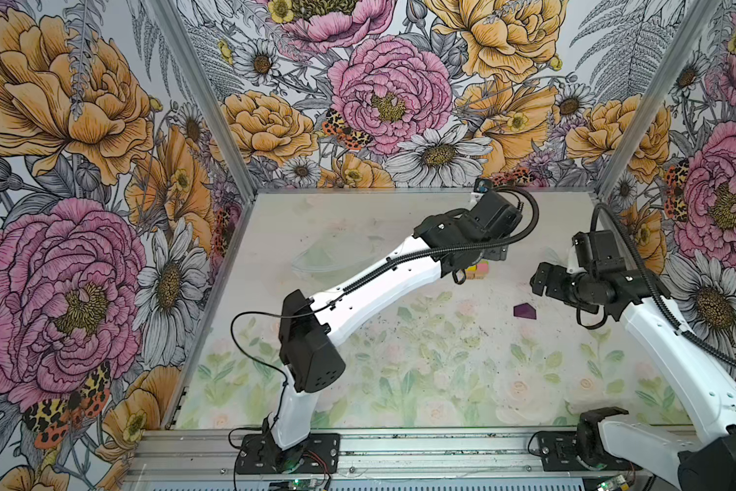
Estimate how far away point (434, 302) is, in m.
0.978
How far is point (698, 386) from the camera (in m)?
0.434
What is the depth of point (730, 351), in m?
0.785
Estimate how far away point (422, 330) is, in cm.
92.6
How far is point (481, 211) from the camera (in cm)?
57.6
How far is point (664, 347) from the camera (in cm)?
48.0
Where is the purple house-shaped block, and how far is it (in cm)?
(522, 310), 96.2 cm
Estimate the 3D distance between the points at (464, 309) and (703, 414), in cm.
56.4
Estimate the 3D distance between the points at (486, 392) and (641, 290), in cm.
44.2
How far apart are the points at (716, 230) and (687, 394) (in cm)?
54.1
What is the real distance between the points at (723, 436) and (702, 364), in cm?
8.2
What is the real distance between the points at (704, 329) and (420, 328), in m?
0.660
